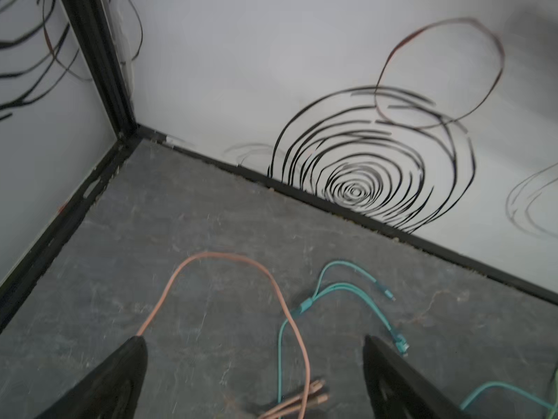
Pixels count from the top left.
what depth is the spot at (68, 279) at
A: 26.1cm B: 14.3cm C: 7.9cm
A
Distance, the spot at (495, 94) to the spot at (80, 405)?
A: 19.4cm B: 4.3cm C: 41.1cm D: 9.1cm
C
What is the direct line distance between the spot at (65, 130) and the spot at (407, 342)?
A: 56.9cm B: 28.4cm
A
